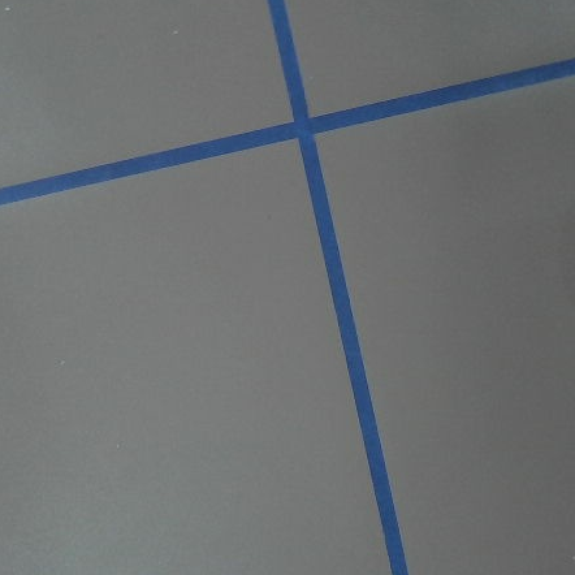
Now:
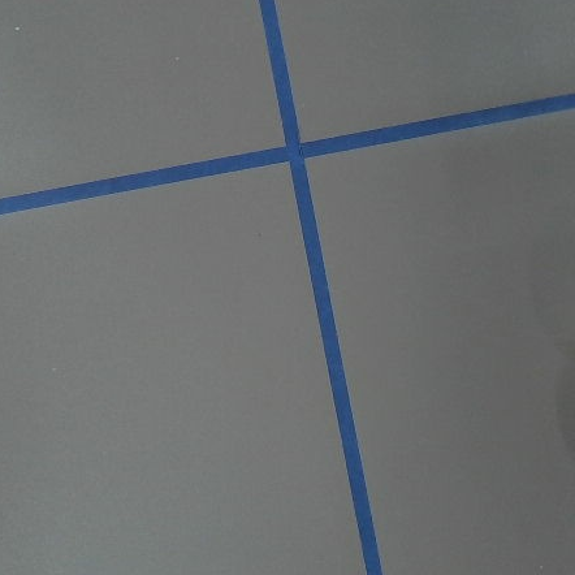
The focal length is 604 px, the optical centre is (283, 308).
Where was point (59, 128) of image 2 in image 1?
[56, 112]
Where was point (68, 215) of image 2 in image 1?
[69, 203]
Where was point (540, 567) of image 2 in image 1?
[572, 557]
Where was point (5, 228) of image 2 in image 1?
[6, 219]
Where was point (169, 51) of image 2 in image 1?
[167, 24]
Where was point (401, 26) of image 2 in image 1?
out of view
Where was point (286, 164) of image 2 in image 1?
[295, 141]
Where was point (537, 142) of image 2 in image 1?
[566, 106]
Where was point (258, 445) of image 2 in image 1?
[274, 436]
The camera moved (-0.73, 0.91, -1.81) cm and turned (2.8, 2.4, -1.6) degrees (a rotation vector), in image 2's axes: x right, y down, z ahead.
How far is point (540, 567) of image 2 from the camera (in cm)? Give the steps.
Match in image 1: (572, 557)
Lens distortion: small
Corrected for the turn = (572, 557) rotated by (-2.8, -2.4, 1.6) degrees = (540, 595)
Parallax in y = 595 - 567 = 28 px
Pixels from centre = 595 - 308 = 287 px
Depth = (focal length · move down - pixels from centre · move ahead) / parallax = (604 · 0.91 - 287 · (-1.81)) / 28 = (549.64 - (-519.47)) / 28 = 1069.11 / 28 = 38.2 cm
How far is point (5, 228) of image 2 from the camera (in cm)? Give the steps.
Match in image 1: (6, 219)
Lens distortion: small
Corrected for the turn = (6, 219) rotated by (-2.8, -2.4, 1.6) degrees = (-21, 239)
Parallax in x = -21 - 5 = -26 px
Pixels from centre = -21 - 283 = -304 px
Depth = (focal length · move right - pixels from centre · move ahead) / parallax = (604 · (-0.73) - (-304) · (-1.81)) / (-26) = (-440.92 - 550.24) / (-26) = -991.16 / (-26) = 38.1 cm
